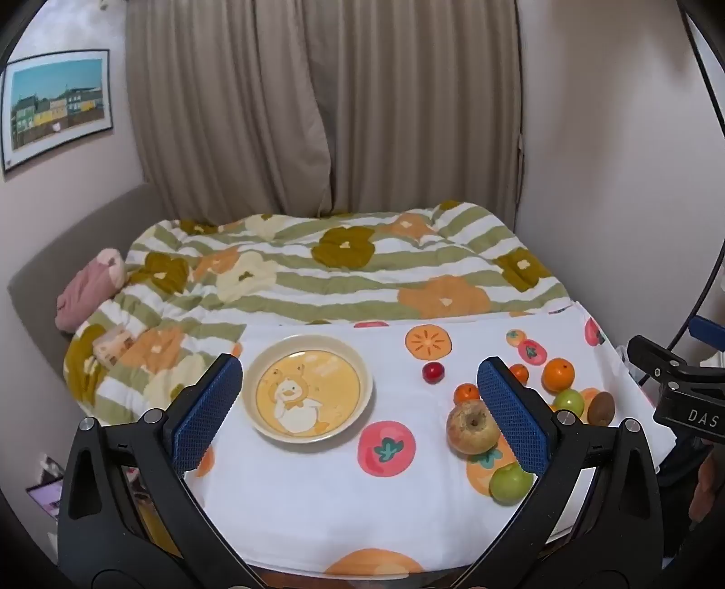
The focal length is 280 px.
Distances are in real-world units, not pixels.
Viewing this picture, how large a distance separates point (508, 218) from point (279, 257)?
4.065 ft

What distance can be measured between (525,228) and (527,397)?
1.52 m

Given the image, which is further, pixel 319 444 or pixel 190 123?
pixel 190 123

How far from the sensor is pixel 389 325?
52.5 centimetres

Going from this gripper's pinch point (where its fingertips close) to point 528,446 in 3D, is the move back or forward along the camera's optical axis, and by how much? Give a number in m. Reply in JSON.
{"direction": "back", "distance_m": 0.066}

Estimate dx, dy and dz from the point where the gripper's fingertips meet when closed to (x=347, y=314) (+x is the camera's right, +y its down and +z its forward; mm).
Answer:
(-37, 73, 685)

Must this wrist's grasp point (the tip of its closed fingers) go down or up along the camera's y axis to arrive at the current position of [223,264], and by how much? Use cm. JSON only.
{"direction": "up", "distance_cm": 8.5}

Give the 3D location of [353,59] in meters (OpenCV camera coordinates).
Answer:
(-0.033, -1.012, 1.005)

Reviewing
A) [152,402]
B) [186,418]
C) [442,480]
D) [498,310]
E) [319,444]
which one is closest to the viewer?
[186,418]

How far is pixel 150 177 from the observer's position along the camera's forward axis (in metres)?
1.22

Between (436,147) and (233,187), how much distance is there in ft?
3.56

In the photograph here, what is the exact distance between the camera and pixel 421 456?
29.8cm

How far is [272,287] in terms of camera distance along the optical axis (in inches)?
35.87

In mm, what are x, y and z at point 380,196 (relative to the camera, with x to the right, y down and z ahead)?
(104, -422, 1414)

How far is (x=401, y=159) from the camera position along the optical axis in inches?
51.46

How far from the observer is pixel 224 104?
1.06 metres

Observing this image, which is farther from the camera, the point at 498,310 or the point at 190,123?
the point at 190,123

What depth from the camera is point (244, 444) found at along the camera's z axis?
314 mm

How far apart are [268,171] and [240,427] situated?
4.197 ft

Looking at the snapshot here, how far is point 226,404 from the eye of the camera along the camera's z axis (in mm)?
91

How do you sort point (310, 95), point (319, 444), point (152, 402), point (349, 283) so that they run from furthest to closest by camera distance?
point (310, 95) > point (349, 283) > point (152, 402) > point (319, 444)

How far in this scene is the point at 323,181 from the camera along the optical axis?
121.1 centimetres

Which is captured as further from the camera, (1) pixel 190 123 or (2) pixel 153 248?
(1) pixel 190 123

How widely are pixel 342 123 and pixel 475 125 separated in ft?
2.22

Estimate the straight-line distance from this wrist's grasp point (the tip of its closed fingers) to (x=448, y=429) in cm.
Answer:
24.4

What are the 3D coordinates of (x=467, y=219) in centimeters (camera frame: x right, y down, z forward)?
(46.8, -25.1, 114.1)

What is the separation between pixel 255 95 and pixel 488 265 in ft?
4.14
